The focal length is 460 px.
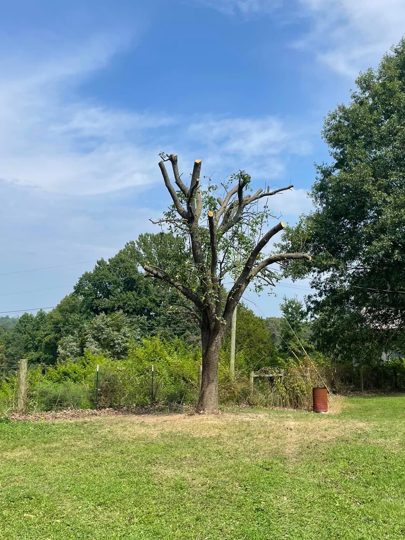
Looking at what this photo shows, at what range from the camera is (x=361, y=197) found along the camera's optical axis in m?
17.1

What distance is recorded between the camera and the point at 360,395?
16.7 meters

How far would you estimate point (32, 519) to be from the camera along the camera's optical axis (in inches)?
179

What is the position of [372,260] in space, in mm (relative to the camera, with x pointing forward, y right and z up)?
(16780, 6215, 342)

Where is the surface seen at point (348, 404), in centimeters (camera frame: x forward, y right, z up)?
(1405, 447, -412)

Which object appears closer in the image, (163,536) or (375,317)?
(163,536)

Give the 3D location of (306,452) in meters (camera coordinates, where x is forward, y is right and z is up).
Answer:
(6.82, 1.55, -2.72)

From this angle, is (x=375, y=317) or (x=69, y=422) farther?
(x=375, y=317)

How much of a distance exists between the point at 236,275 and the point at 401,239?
25.2 ft

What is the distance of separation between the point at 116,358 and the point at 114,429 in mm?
31648

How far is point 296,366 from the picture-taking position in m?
13.6

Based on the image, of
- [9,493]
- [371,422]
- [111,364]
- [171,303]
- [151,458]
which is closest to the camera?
[9,493]

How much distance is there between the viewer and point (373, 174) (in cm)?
1708

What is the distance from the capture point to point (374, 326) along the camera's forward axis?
18.6m

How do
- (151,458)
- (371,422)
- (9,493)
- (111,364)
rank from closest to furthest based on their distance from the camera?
(9,493), (151,458), (371,422), (111,364)

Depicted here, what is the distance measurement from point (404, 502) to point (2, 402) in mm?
9237

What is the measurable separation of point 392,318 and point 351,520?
1571cm

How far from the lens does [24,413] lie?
10.5 m

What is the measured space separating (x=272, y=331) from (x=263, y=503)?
1961 inches

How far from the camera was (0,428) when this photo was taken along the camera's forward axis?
8.85 metres

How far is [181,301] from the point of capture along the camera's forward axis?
19.3 m

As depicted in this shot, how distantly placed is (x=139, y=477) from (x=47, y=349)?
158 ft
